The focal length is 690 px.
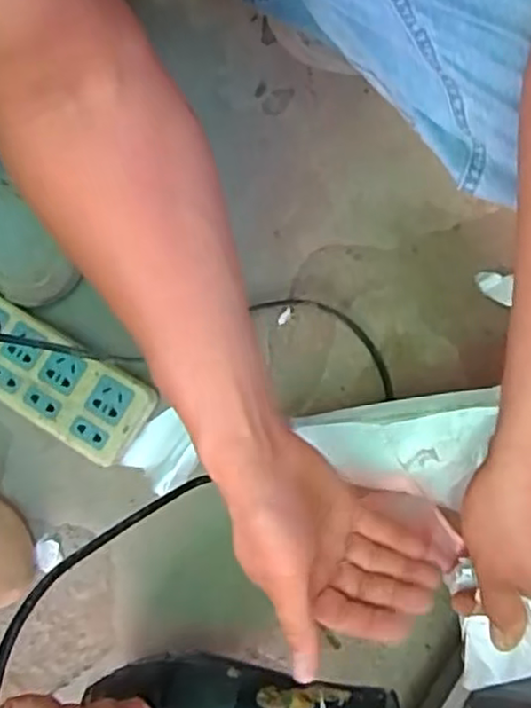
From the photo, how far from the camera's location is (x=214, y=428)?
1.317 ft

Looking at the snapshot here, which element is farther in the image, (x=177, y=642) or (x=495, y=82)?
(x=177, y=642)

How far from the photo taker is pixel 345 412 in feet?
1.92

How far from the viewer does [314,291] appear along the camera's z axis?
0.64 metres

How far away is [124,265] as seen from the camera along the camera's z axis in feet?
1.20

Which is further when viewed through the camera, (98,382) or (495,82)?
(98,382)

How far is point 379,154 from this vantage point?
0.65 meters

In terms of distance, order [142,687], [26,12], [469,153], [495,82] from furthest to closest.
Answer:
[142,687] > [469,153] > [495,82] > [26,12]

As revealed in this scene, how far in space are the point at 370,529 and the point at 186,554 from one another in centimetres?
24.3

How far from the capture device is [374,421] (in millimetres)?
575

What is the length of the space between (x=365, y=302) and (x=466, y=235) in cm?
11.3

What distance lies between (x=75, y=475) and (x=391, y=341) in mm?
310

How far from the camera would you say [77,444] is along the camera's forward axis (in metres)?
0.59

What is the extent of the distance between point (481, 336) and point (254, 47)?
0.36 metres

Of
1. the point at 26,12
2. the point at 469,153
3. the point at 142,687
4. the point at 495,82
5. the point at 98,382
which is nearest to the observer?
the point at 26,12

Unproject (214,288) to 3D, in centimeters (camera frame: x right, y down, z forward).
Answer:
(-3.0, -3.9, 39.2)

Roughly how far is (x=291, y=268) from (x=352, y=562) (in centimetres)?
28.2

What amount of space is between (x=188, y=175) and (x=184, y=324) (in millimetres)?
83

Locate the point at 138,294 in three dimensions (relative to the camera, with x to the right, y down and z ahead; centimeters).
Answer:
(-7.1, -3.4, 37.5)

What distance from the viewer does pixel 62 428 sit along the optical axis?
1.936 ft

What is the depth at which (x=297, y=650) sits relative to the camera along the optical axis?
0.42 meters

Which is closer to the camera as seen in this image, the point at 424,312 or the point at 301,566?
the point at 301,566

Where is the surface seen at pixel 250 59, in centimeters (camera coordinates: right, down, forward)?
(-1.5, -29.6, 66.0)
